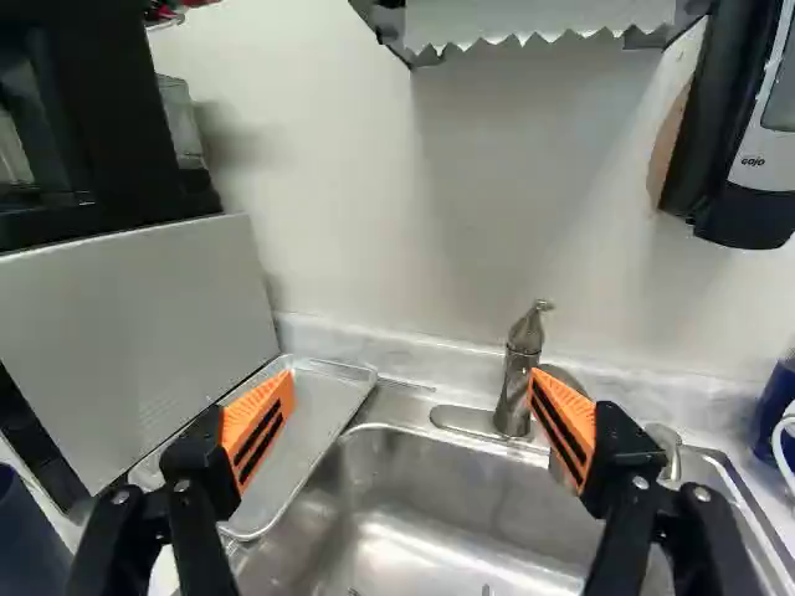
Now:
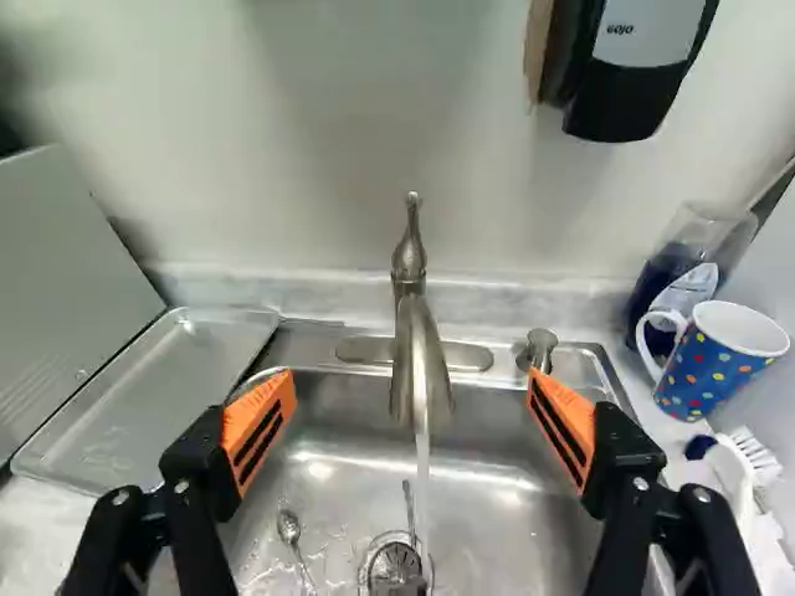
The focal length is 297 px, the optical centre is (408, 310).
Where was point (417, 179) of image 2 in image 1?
[533, 266]
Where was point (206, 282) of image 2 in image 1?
[318, 335]
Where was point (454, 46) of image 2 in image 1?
[583, 167]
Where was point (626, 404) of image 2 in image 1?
[765, 523]
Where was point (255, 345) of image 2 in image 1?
[354, 400]
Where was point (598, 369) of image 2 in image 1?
[725, 479]
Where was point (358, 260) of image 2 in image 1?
[460, 331]
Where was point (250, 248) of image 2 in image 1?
[364, 310]
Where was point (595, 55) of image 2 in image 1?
[731, 180]
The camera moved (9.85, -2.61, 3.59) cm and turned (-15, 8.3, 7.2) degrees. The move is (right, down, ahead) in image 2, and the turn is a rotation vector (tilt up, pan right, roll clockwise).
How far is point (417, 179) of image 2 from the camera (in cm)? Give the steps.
In image 1: (533, 266)
Lens distortion: small
With the camera's turn undone = (533, 266) rotated by (15, -8.3, -7.2) degrees = (481, 172)
Disparity in x = 481 − 417 = 64 px
Pixels from centre = 481 − 408 = 73 px
Depth = (focal length × move right − pixels from centre × move ahead) / disparity = (297 × 9.85 − 73 × 3.59) / 64 = (2925.45 − 262.07) / 64 = 2663.38 / 64 = 41.6 cm
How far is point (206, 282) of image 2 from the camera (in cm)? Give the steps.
In image 1: (318, 335)
Lens distortion: small
With the camera's turn undone = (318, 335) rotated by (15, -8.3, -7.2) degrees = (267, 271)
Disparity in x = 267 − 206 = 61 px
Pixels from centre = 267 − 408 = -141 px
Depth = (focal length × move right − pixels from centre × move ahead) / disparity = (297 × 9.85 − (-141) × 3.59) / 61 = (2925.45 − (-506.19)) / 61 = 3431.64 / 61 = 56.3 cm
